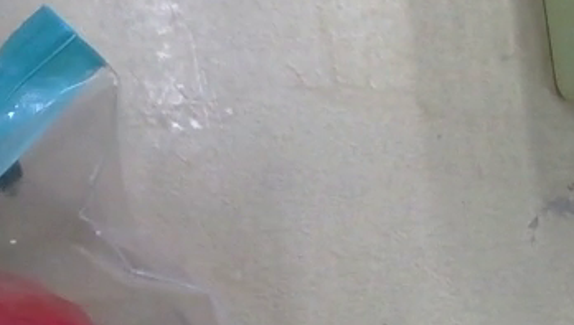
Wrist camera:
1. camera to point (121, 117) distance pls
No need to be exact. Spell it out.
Eight inches.
2. Give me the depth of point (157, 241). No need to be exact. Spell it out.
Eight inches.
3. What's the depth to point (188, 268)? No need to be exact. Spell it out.
Eight inches.
4. In the actual world, point (121, 117) is how far from point (188, 268)? No need to be exact. Spell it out.
Two inches.
5. What is the distance between the camera and point (150, 18)? No need to be exact. Spell it out.
Eight inches.
6. What's the range from the camera to point (512, 310)? No need to be exact. Spell it out.
Eight inches.
7. Could you estimate how far point (447, 216) is from the camera? No need to be exact. Spell it out.
Eight inches.
8. If you stretched a string from point (447, 216) straight to point (230, 101), how long would it be? No need to be exact. Spell it out.
Three inches.
